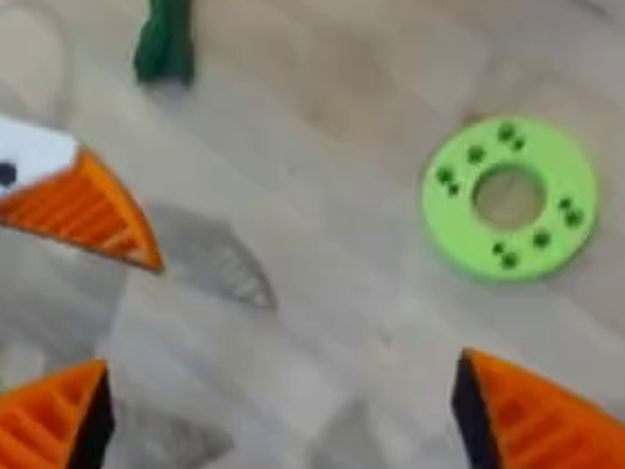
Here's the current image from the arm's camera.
> The bright green disc less wide than 5.9 centimetres? Reply YES or NO.
NO.
